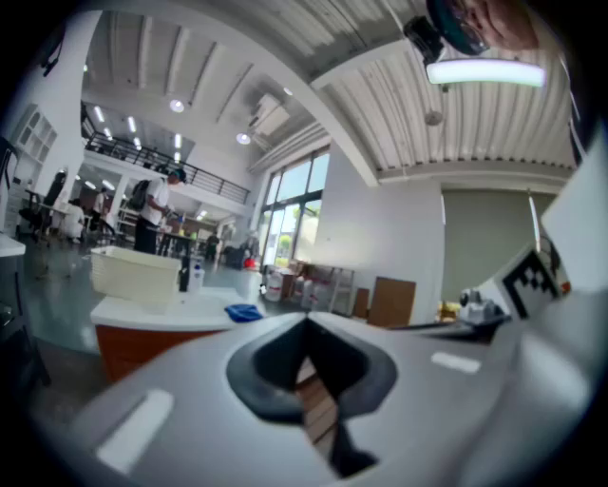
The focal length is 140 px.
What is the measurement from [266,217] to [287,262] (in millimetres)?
2423

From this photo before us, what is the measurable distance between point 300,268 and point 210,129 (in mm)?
7112

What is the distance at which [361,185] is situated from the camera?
2.632m

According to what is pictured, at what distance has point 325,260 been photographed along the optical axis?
2.819 meters

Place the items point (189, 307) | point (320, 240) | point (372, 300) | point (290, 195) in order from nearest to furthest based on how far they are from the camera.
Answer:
point (189, 307), point (372, 300), point (320, 240), point (290, 195)

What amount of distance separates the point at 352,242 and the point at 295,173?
11.795 ft

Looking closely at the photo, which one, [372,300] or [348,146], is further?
[372,300]

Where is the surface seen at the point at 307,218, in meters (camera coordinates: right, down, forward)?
(0.053, -0.728, 3.926)

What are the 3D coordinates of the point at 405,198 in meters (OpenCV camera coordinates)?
(1.653, -0.766, 2.031)

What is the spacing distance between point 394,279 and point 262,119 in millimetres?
5797

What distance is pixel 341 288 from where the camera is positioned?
6.363 feet

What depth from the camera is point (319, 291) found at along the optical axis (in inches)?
80.80

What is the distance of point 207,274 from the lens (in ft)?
9.710

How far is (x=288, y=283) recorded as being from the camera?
253.1cm

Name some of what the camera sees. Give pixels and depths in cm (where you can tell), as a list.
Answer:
- basket (138,273)
- towel (243,311): 51.5 cm

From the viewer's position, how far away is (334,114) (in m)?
1.247

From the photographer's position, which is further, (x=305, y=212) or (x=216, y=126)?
(x=216, y=126)

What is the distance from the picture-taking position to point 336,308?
87.27 inches
